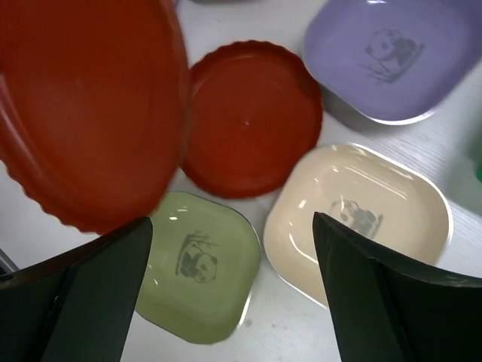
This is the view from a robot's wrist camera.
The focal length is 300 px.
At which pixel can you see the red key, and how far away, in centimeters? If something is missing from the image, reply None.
None
How far should you strafe to line up with the cream plate at (361, 219)? If something is missing from the image, reply None.
right 12.3 cm
Relative to the hand, does the pale green plate at (199, 268) fall on the left or right? If something is missing from the image, reply None.
left
